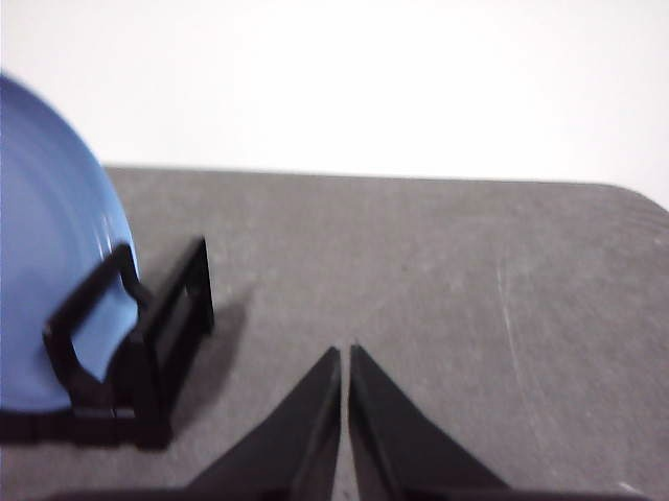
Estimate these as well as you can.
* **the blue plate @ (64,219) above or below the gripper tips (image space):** above
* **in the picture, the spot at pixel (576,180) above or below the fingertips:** above
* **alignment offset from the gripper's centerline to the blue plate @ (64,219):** 19.3 cm to the left; 2.7 cm down
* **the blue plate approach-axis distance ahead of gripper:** 20.9 cm
